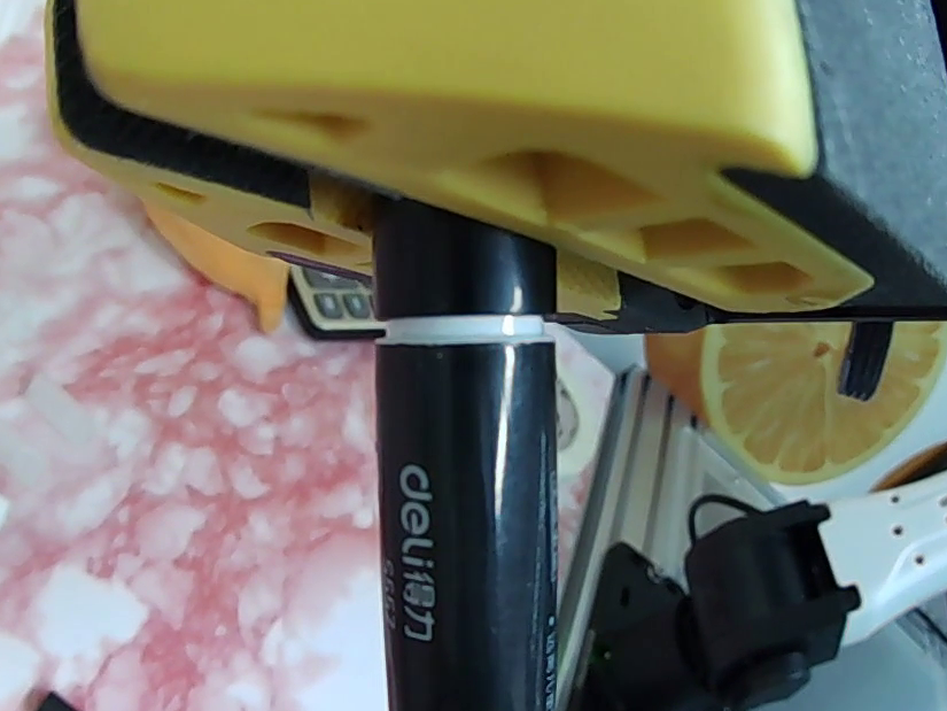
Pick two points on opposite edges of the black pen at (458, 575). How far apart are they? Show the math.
Actual span ~ 1.3 cm
Edges: (383, 577), (556, 574)
Span in the image = sqrt((556 - 383)**2 + (577 - 574)**2) = 173 px
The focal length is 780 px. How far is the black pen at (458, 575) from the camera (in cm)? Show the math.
Depth = focal length * actual span / span in the image = 780 * 1.3 / 173 = 5.9 cm
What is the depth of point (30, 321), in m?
0.320
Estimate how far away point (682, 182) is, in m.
0.040
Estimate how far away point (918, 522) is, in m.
0.308
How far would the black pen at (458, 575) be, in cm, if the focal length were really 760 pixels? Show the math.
Depth = focal length * actual span / span in the image = 760 * 1.3 / 173 = 5.7 cm
